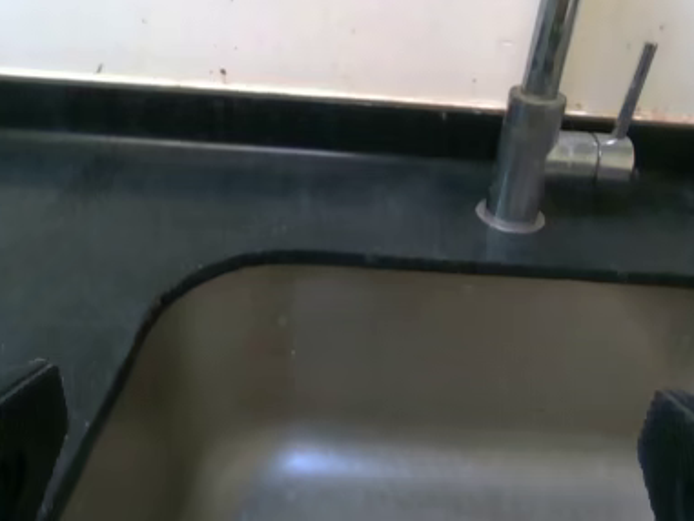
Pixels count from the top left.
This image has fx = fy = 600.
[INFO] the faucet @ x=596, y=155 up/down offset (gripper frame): down: 9 centimetres
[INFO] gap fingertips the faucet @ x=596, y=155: 35 centimetres
